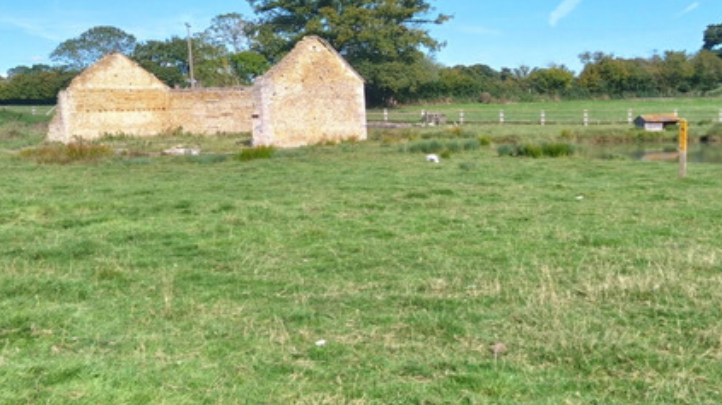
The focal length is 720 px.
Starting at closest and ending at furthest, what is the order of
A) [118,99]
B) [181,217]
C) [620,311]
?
[620,311] < [181,217] < [118,99]

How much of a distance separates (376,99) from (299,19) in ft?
28.6

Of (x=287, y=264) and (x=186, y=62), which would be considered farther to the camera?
(x=186, y=62)

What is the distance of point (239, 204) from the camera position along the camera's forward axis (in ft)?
36.7

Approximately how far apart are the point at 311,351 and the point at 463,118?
42.2 metres

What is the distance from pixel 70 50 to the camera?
70536 mm

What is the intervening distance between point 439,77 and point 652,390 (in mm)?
59155

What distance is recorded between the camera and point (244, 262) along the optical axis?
715 cm

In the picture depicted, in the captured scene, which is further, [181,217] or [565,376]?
[181,217]

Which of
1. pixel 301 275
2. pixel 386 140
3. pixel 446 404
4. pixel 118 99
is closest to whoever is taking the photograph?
pixel 446 404

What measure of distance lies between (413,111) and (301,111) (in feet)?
80.7

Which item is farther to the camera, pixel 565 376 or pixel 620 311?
pixel 620 311

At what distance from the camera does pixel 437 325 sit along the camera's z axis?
493cm

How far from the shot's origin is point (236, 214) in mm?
10115

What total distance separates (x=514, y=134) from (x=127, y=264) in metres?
26.9

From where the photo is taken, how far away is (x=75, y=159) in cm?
2112

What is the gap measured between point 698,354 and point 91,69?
3399 cm

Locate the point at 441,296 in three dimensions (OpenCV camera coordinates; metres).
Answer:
(0.62, 0.73, 5.64)

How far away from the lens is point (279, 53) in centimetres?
5437

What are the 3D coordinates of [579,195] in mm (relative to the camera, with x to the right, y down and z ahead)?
(3599, -119, 11884)

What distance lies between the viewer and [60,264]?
7.21m

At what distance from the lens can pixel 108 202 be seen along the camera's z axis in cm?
1166

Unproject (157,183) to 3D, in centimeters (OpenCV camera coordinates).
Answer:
(-414, -39, 1466)
